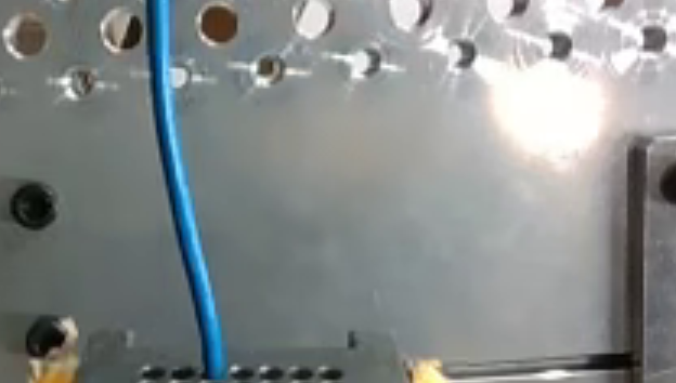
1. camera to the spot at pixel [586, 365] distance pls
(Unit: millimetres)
Looking through the camera, the spot at pixel [586, 365] is about 227 millimetres away.
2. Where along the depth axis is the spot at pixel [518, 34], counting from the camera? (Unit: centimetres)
The z-distance from the camera to the spot at pixel [518, 34] is 21.4 centimetres.
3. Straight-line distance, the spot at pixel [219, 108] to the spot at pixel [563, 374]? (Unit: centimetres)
The spot at pixel [219, 108] and the spot at pixel [563, 374] are 9.8 centimetres apart.
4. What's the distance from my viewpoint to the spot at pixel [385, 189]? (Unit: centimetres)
In camera coordinates, the spot at pixel [385, 189] has a depth of 21.5 centimetres.
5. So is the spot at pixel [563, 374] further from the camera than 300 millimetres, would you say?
No
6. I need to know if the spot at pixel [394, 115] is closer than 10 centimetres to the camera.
No
